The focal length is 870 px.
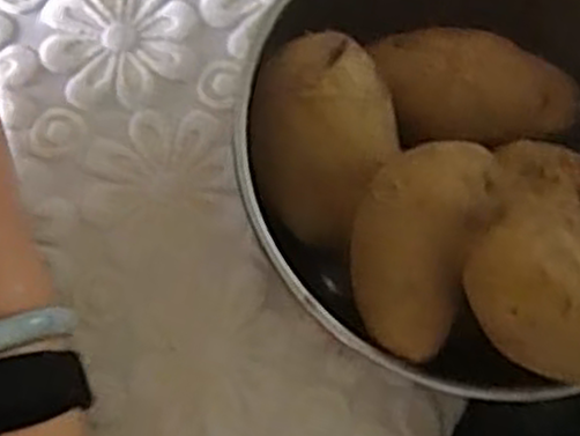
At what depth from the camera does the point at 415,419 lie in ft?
1.536

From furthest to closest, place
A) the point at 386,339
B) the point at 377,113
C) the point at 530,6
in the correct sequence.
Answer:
the point at 530,6 → the point at 377,113 → the point at 386,339

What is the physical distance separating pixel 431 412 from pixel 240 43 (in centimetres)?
23.4

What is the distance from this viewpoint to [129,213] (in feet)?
1.559

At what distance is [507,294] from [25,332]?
0.651 feet

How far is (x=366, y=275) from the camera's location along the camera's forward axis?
38.2 centimetres

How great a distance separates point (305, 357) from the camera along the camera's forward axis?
0.466m

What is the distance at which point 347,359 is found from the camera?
0.469 metres

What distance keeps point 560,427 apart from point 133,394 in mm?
204

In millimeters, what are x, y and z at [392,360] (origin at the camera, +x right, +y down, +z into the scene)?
(43, 60, 384)

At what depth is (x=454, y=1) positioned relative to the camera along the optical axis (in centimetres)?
49.4

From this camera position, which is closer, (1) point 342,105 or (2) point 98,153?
(1) point 342,105

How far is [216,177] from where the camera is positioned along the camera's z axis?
0.488m

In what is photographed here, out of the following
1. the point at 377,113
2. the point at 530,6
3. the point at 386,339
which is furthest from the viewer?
the point at 530,6

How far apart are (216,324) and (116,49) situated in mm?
172

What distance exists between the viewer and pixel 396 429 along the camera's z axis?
1.524 feet

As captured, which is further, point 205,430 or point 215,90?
point 215,90

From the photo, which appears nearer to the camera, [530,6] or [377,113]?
[377,113]

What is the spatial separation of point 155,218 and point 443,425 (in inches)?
7.31

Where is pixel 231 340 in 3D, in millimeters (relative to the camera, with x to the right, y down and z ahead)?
(-31, 64, 463)

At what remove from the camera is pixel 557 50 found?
1.616 feet

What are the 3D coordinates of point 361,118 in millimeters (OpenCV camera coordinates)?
(34, -48, 419)

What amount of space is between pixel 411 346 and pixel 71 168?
0.707 feet
